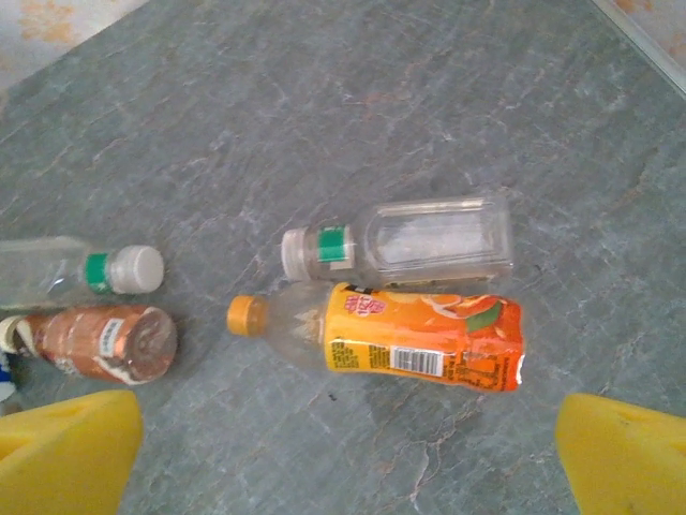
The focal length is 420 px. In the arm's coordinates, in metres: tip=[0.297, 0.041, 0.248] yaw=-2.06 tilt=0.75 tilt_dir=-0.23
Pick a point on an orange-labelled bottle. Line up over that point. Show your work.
Orange-labelled bottle: at (418, 338)
Where the gripper would land: (415, 381)
Error right in the picture ≈ 0.005 m
Error up in the picture ≈ 0.027 m
Picture right, in the arm's axes = (cos(yaw), sin(yaw)) = (cos(-2.06), sin(-2.06)) = (-0.470, -0.883)
Picture up, in the arm's axes = (-sin(yaw), cos(yaw)) = (0.883, -0.470)
Move = error right * picture right + error up * picture up = 0.005 * (-0.470, -0.883) + 0.027 * (0.883, -0.470) = (0.021, -0.017) m
Goal = tip + move = (0.297, 0.041) + (0.021, -0.017) = (0.318, 0.024) m
Length of the move = sqrt(0.021^2 + (-0.017)^2) = 0.027 m
Already lined up (within 0.02 m)? 0.027 >= 0.02, so no
